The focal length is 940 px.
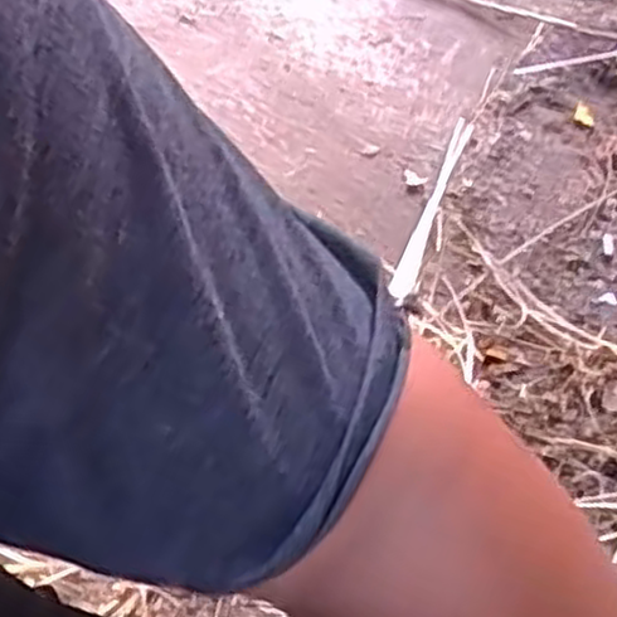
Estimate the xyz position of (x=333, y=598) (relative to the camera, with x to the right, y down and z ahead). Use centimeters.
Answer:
(0.7, 8.7, 27.7)

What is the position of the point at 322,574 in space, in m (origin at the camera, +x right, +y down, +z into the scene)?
(0.004, 0.077, 0.268)

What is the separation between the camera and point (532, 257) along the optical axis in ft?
3.078

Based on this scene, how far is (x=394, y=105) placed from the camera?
1.119 m

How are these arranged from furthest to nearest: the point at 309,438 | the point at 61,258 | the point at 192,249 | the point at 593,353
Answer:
the point at 593,353, the point at 309,438, the point at 192,249, the point at 61,258

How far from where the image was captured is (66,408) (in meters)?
0.197

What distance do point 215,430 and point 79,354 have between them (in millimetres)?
39

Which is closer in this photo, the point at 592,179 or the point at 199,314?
the point at 199,314

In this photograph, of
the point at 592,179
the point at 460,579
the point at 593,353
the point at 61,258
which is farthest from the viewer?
the point at 592,179

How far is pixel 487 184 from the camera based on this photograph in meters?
1.027

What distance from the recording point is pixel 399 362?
25.0cm

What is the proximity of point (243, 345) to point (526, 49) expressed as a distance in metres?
1.048

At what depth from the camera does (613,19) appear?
4.028ft

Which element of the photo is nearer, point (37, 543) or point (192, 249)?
point (192, 249)

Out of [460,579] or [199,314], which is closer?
[199,314]

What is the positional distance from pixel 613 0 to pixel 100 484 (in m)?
1.191

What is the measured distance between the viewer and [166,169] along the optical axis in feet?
0.652

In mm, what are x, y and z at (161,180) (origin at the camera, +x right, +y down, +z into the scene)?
(-31, -27, 197)

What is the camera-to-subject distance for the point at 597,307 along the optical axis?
2.880 ft

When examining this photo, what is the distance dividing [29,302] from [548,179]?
90.4cm

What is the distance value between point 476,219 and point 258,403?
31.56 inches

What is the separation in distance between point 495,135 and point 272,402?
0.899m

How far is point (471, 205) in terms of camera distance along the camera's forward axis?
1002 millimetres
